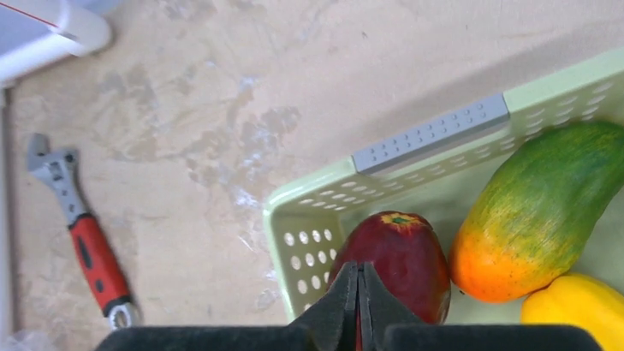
Is the wrench at pixel (50,164) on the right-hand or left-hand side of the green basket at pixel (420,173) in this picture?
left
Looking at the green basket at pixel (420,173), would the wrench at pixel (50,164) have to come closer to the camera or go farther from it to end up there?
closer
